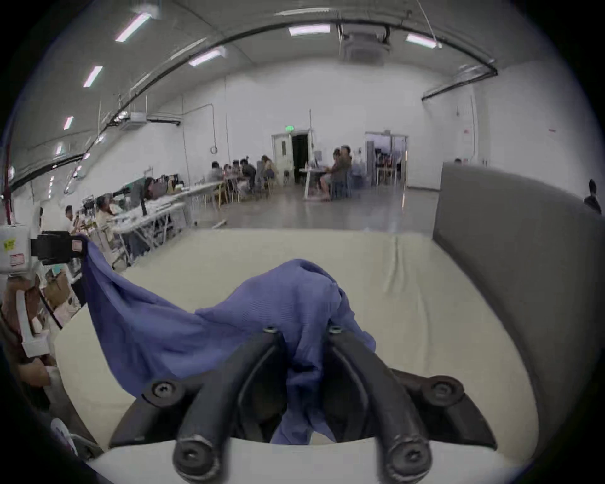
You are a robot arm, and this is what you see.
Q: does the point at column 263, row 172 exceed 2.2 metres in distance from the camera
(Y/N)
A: Y
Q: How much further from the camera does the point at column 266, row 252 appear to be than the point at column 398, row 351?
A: Approximately 0.56 metres
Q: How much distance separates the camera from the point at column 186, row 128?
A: Approximately 6.10 metres
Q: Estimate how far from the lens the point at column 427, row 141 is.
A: Approximately 5.13 metres
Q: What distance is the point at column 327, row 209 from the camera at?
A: Approximately 3.66 metres
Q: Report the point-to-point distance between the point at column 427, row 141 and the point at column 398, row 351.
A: Approximately 7.86 metres
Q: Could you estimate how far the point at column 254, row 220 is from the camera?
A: Approximately 3.21 metres
